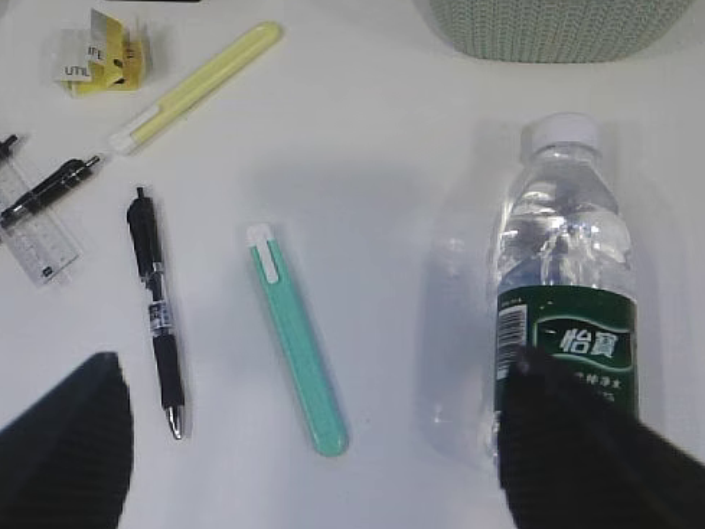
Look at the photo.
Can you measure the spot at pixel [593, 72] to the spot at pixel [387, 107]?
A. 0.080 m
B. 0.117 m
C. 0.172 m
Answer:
B.
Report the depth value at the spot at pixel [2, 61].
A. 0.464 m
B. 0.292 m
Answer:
A.
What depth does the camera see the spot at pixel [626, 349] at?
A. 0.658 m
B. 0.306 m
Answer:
B.
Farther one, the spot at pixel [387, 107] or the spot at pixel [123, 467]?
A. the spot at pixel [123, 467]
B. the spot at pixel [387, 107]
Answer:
B.
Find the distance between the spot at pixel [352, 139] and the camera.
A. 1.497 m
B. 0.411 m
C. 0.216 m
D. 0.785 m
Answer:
B.
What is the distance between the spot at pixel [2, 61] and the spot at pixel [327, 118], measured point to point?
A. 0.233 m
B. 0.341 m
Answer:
A.
